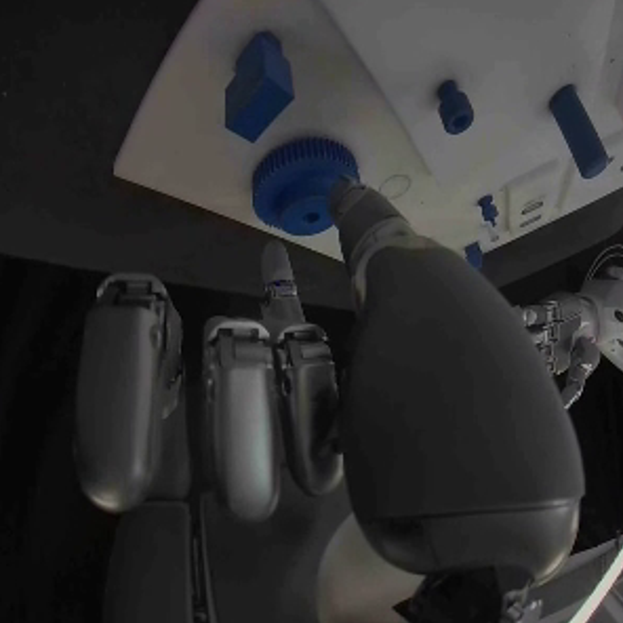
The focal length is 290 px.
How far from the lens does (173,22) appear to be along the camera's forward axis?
0.073m

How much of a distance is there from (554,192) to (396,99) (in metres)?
0.222

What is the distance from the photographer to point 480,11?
6.2 centimetres

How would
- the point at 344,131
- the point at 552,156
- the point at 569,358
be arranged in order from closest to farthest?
the point at 344,131 → the point at 552,156 → the point at 569,358

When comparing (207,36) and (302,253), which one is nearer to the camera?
(207,36)

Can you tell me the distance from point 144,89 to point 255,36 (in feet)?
0.171

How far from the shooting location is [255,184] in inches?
5.45

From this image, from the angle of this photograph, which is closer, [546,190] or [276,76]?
[276,76]

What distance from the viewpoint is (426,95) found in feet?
0.313

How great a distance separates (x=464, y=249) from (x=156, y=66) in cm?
33.1

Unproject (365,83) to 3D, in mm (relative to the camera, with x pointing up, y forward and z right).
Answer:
(78, 102, 21)

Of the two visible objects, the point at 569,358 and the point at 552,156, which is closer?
the point at 552,156

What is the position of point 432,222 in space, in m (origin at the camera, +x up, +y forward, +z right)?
(0.064, 0.230, 0.107)

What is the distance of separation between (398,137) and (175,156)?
115 millimetres

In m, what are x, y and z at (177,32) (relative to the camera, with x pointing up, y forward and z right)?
(0.081, 0.079, -0.053)

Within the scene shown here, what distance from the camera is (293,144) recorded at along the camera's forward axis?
126mm

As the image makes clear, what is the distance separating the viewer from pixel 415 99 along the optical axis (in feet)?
0.319

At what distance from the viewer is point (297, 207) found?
0.140 meters

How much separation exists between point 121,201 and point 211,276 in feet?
0.376

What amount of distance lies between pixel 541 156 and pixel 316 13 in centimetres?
19.5

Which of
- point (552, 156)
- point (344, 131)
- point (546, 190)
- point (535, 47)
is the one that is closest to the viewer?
point (535, 47)

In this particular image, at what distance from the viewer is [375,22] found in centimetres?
6.8

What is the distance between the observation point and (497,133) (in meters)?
0.116
